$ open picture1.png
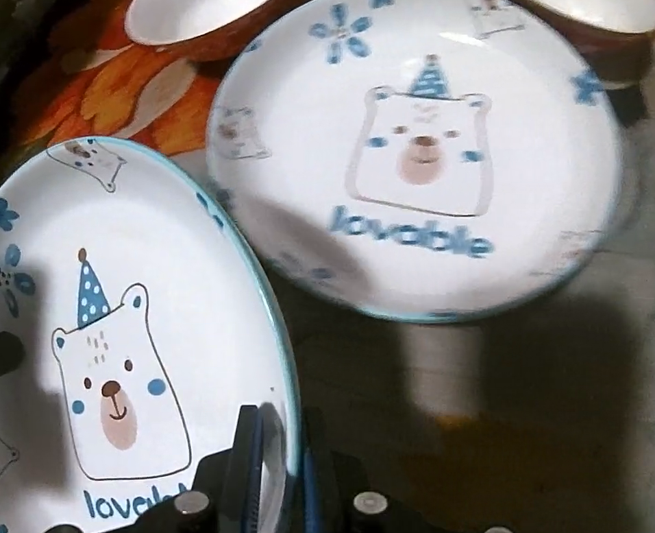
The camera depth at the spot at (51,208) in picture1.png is 14.7 cm.
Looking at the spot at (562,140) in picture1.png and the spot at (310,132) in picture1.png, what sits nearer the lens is the spot at (562,140) in picture1.png.
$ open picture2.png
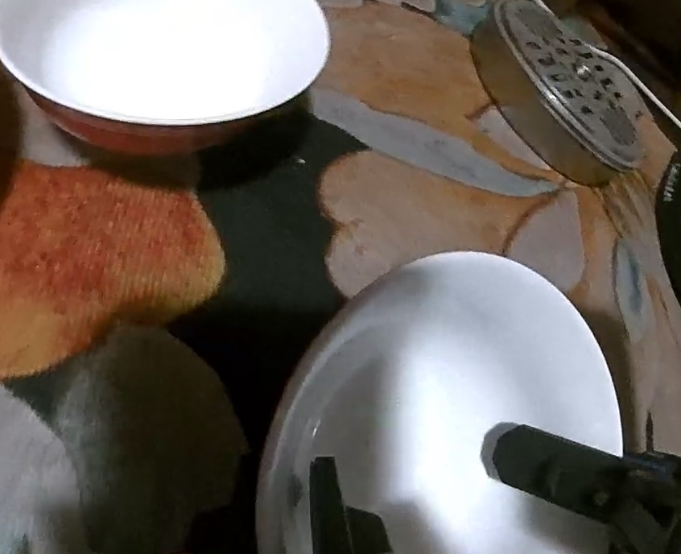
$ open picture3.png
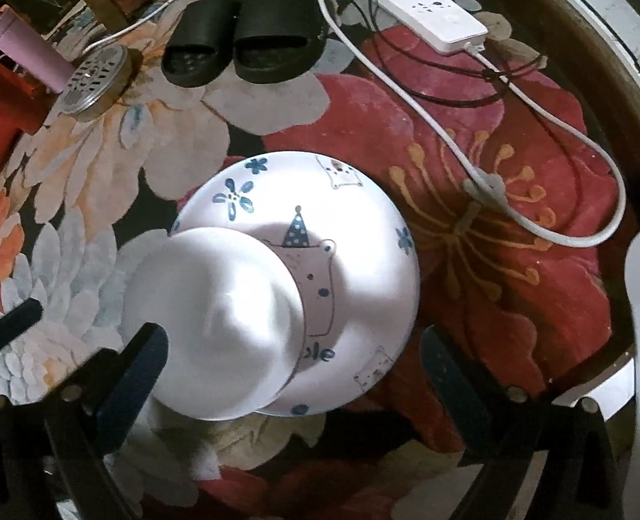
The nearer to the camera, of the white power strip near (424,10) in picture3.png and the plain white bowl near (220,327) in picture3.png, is the plain white bowl.
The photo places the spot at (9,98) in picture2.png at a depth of 14.6 cm.
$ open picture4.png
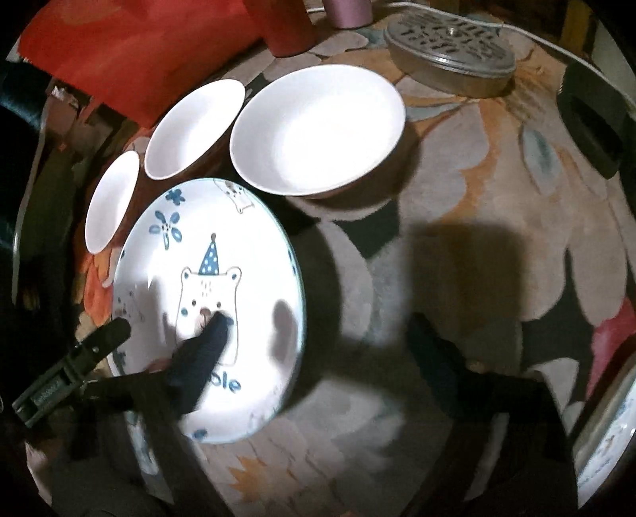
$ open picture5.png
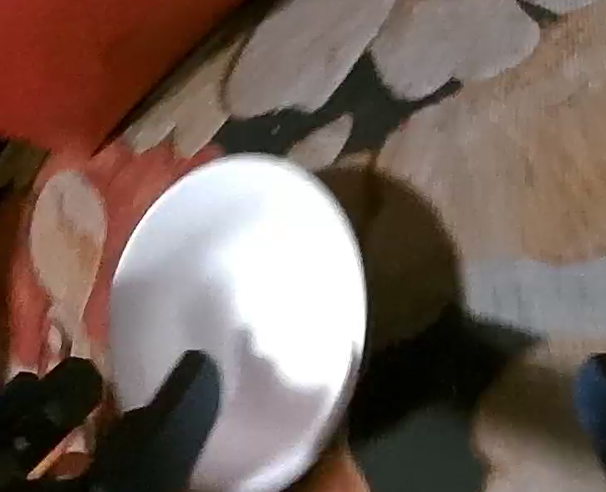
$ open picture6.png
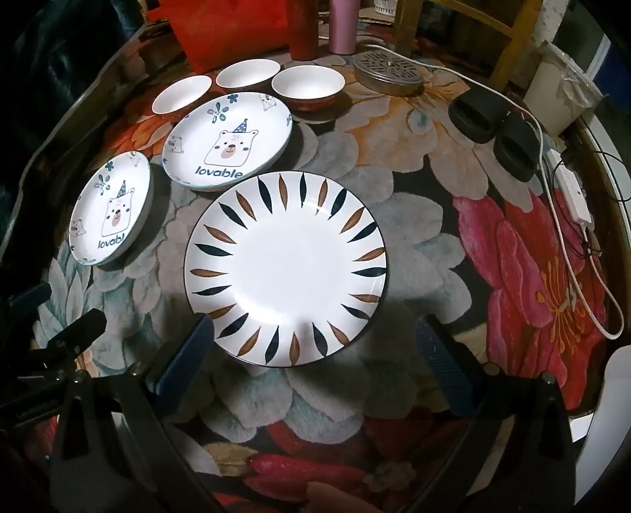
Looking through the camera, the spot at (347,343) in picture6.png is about 19.5 cm away.
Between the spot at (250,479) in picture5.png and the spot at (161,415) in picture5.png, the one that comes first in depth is the spot at (161,415) in picture5.png.
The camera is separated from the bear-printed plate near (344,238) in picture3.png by 22.4 cm.
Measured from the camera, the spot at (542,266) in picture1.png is 15.1 cm away.
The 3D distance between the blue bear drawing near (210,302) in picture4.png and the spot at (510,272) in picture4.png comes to 21.1 cm.
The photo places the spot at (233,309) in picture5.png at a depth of 19.9 cm.
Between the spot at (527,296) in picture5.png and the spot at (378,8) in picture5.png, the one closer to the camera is the spot at (527,296) in picture5.png.
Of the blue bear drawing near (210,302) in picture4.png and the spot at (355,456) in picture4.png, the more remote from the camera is the blue bear drawing near (210,302) in picture4.png.
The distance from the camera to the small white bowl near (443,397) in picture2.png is 14.5 cm.
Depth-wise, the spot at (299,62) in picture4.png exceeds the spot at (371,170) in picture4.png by 10.7 cm.
